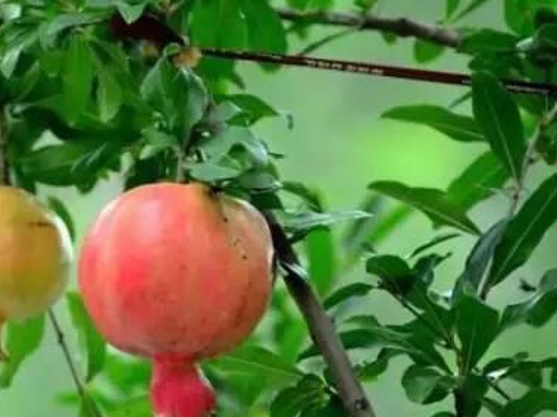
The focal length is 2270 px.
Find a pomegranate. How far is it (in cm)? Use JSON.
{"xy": [177, 285], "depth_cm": 89.4}
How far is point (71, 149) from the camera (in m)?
1.109
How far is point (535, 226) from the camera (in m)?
1.008
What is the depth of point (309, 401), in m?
1.047
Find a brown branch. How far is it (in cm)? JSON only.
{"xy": [349, 388], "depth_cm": 97.2}
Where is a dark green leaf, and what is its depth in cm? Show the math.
Location: (428, 204)
Endpoints: (376, 181), (476, 226)
Size in the image = sqrt((476 - 376)^2 + (226 - 181)^2) = 110 px
Real size: about 5.0 cm
Depth = focal length * real size / size in the image = 2270 * 5.0 / 110 = 103.2 cm
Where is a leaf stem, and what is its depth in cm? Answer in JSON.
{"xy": [85, 401], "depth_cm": 118.7}
